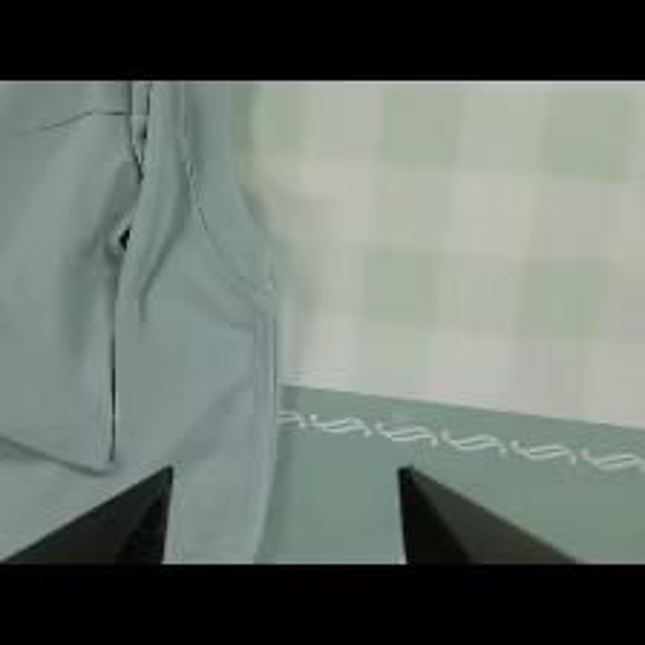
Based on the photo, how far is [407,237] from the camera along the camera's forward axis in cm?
33.8

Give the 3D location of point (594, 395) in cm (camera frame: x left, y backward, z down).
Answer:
(-15.9, -33.4, 1.8)

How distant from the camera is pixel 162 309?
36.2cm

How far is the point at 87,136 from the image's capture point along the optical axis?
35.6 centimetres

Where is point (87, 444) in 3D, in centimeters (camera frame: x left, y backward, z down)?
(11.0, -37.7, 4.9)

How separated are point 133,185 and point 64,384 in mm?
118

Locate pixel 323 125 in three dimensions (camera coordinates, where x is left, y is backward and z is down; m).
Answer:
(-0.023, -0.337, -0.120)

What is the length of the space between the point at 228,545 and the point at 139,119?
23.8 centimetres

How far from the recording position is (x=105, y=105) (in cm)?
35.1

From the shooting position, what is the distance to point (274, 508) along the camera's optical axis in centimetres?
36.6

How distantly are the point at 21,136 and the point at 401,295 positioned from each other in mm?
222

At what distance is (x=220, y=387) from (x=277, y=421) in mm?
37

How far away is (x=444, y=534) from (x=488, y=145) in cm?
23.3

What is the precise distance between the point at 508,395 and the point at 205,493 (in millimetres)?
172

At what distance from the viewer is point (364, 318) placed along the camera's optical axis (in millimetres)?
346

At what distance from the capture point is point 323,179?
0.341 meters

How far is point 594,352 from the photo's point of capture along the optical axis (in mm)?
331

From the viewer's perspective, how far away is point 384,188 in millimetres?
337
